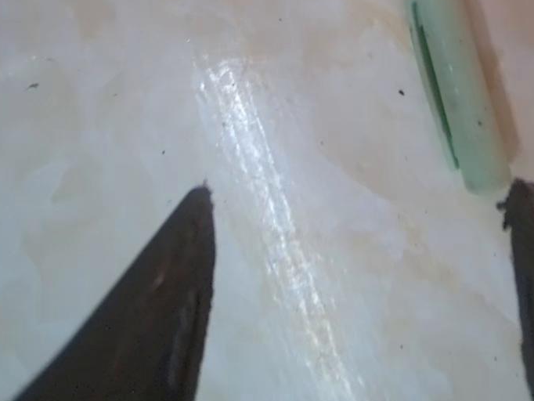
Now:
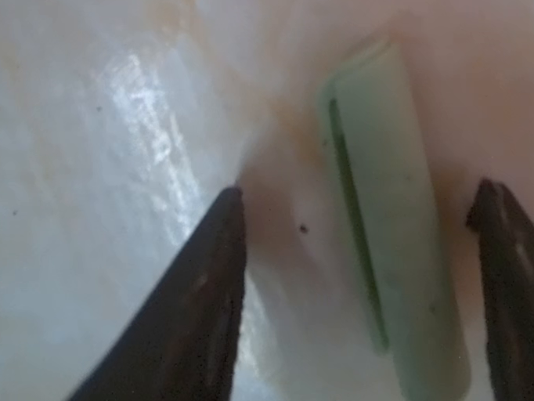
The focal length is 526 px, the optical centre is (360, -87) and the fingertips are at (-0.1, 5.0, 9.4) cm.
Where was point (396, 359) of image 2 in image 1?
[462, 168]
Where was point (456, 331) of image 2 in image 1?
[497, 145]
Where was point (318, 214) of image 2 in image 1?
[410, 79]
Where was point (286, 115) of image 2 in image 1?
[388, 19]
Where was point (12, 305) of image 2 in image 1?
[231, 139]
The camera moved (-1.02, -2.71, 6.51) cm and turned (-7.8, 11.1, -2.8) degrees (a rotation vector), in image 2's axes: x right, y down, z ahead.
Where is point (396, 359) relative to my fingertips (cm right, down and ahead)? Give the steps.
Match in image 1: (462, 168)
Lens distortion: small
Corrected for the turn = (462, 168) rotated by (7.8, -11.1, 2.8) degrees = (346, 83)
Shift in y = 83 - 359 = -276 px
Pixels from centre = 83 - (-87) = 170 px
Depth = (focal length * move down - pixels from centre * move ahead) / shift = (526 * (-2.71) - 170 * 6.51) / (-276) = (-1425.46 - 1106.7) / (-276) = -2532.16 / (-276) = 9.2 cm
Right of the camera ≈ 0.6 cm
Down from the camera ≈ 7.3 cm
From the fingertips = (right, down, depth) - fingertips = (0.6, 7.3, 9.2) - (-0.1, 5.0, 9.4) = (0.7, 2.3, -0.2) cm
Would the fingertips close on that exact spot? no
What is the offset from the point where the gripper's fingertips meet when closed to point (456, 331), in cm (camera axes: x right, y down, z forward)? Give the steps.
Match in image 1: (497, 145)
Lens distortion: small
Corrected for the turn = (497, 145) rotated by (7.8, -11.1, 2.8) degrees = (379, 62)
Shift in y = 62 - 331 = -269 px
Pixels from centre = 62 - (-87) = 149 px
Depth = (focal length * move down - pixels from centre * move ahead) / shift = (526 * (-2.71) - 149 * 6.51) / (-269) = (-1425.46 - 969.99) / (-269) = -2395.45 / (-269) = 8.9 cm
Right of the camera ≈ 1.6 cm
Down from the camera ≈ 6.7 cm
From the fingertips = (right, down, depth) - fingertips = (1.6, 6.7, 8.9) - (-0.1, 5.0, 9.4) = (1.7, 1.7, -0.5) cm
Would the fingertips close on that exact spot? maybe
